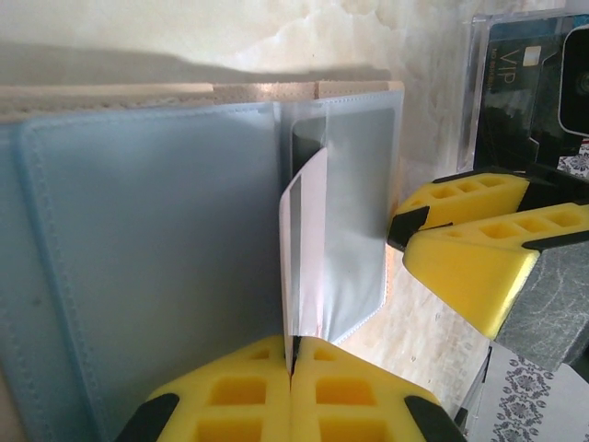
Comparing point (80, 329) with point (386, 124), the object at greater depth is point (386, 124).
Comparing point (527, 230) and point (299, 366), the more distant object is point (527, 230).
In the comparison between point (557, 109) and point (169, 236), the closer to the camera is point (169, 236).
